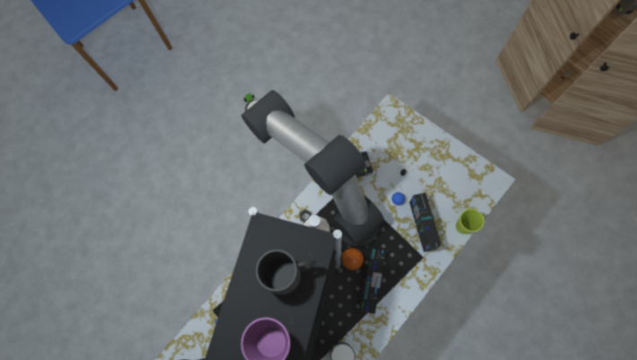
**Question:** Find the distance between the cup near (469, 221) and the camera. Tell me briefly.
**Answer:** The cup near (469, 221) appears at a camera distance of 1.44m.

**Question:** Find the distance between the ball near (352, 258) and the camera. Tell me briefly.
**Answer:** The ball near (352, 258) appears at a camera distance of 1.36m.

**Question:** Find the distance between the box near (373, 281) and the camera. Tell me briefly.
**Answer:** The box near (373, 281) appears at a camera distance of 1.37m.

